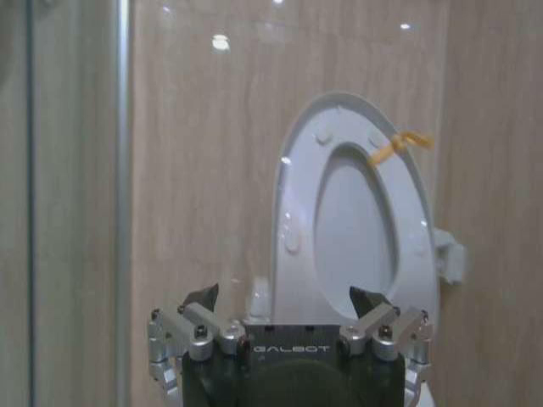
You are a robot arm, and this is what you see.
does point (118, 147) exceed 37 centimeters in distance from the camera Yep
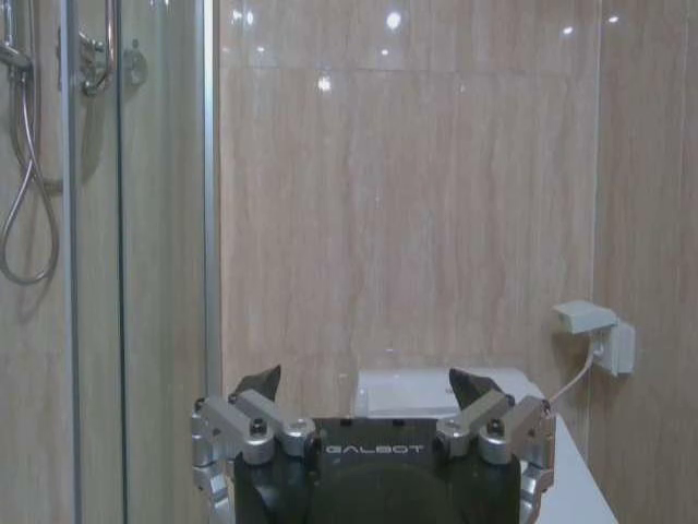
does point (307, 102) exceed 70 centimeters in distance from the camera Yep
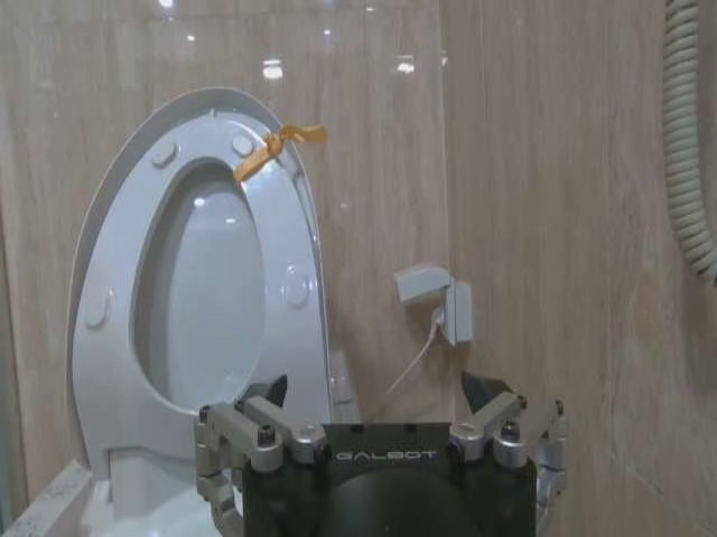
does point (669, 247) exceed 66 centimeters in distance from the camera Nope
